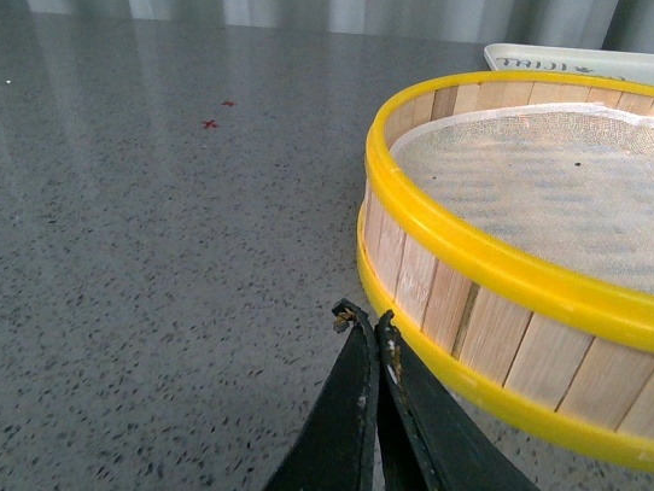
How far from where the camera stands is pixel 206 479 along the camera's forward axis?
0.151m

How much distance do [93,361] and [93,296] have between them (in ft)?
0.130

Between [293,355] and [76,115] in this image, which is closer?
[293,355]

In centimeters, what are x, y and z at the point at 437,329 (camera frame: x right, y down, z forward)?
(4.1, 3.1, 17.8)

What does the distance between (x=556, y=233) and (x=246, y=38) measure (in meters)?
0.528

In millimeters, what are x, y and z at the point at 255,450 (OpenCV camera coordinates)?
(-24, 68, 160)

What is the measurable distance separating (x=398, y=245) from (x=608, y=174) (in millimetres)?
166

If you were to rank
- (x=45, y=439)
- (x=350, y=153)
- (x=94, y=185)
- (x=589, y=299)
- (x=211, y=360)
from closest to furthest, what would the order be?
1. (x=589, y=299)
2. (x=45, y=439)
3. (x=211, y=360)
4. (x=94, y=185)
5. (x=350, y=153)

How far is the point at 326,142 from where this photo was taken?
0.360 m

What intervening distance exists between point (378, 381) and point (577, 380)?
9.8cm

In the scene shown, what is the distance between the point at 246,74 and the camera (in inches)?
19.52

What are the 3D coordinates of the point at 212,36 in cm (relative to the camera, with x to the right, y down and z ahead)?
(-15.0, -27.5, 62.5)

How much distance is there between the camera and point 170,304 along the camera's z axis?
0.213 m

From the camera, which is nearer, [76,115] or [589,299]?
[589,299]

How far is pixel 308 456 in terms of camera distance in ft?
0.211

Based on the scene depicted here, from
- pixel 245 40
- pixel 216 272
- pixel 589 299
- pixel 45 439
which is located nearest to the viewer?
pixel 589 299

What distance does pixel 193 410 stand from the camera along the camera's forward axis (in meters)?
0.170

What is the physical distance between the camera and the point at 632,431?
15.2cm

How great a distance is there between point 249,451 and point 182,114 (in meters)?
0.311

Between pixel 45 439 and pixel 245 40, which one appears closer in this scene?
pixel 45 439

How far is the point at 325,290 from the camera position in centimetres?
22.6

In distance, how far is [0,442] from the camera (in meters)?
0.158

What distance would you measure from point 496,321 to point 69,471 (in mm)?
144
